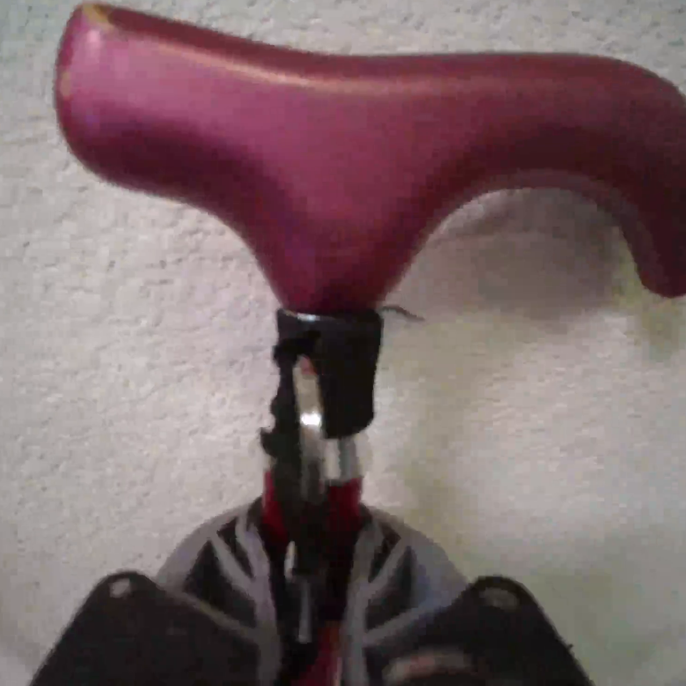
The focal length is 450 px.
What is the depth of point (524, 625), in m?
0.068
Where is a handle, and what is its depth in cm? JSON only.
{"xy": [333, 160], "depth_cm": 5.9}
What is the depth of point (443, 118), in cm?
5.8
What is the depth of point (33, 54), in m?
0.089
